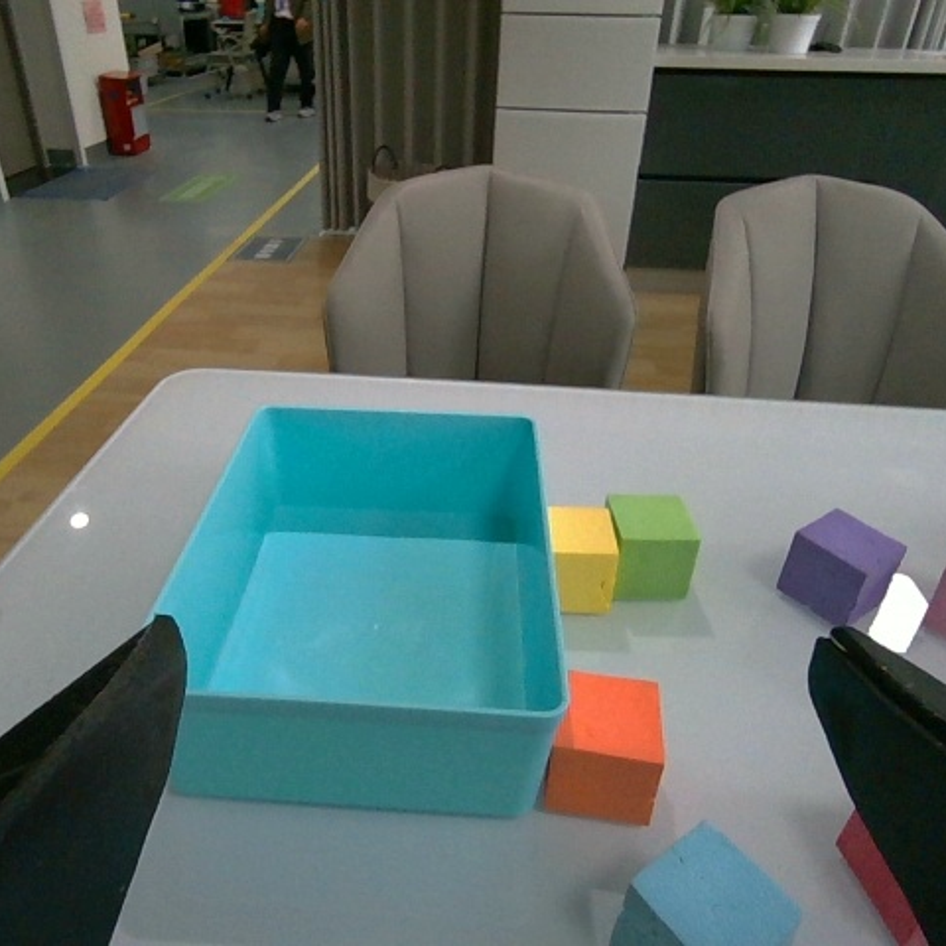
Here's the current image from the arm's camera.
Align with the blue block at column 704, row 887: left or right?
right
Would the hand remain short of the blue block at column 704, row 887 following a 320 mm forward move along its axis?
no
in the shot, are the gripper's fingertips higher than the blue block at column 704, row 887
yes
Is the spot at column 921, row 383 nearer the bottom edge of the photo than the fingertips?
no
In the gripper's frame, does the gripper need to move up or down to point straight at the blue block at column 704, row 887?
down
